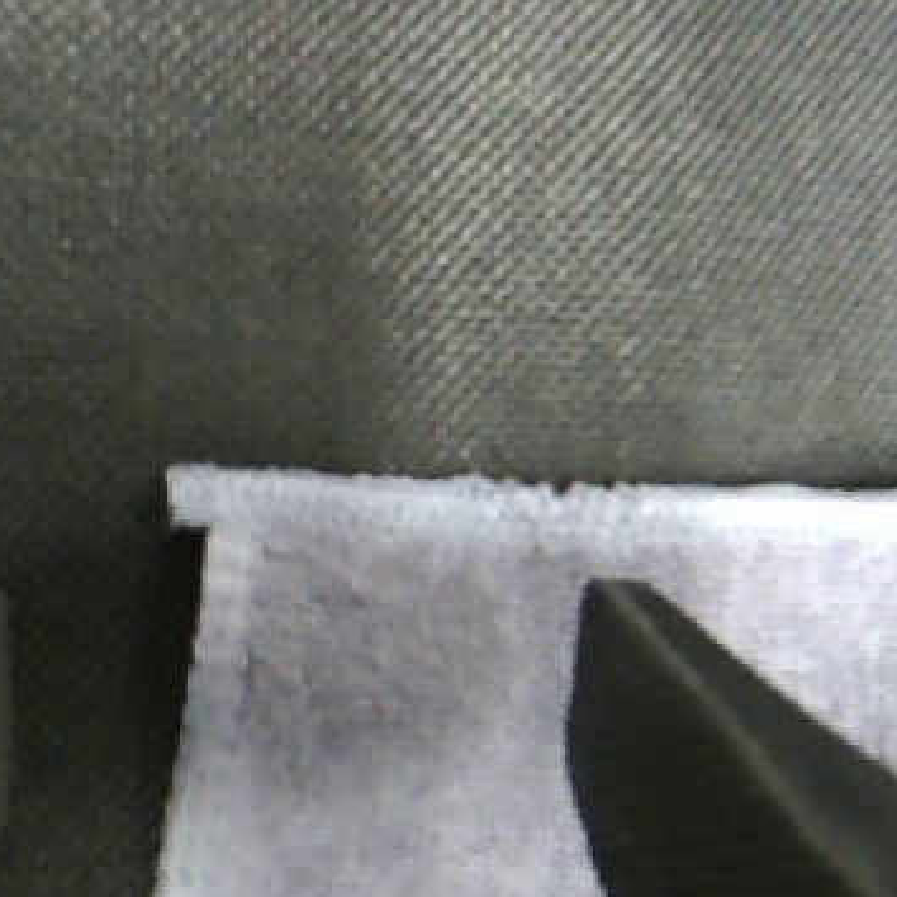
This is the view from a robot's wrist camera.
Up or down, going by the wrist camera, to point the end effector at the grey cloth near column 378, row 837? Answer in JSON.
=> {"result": "down"}
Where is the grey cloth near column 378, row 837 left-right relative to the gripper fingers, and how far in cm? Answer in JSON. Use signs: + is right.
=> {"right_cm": 1.0}
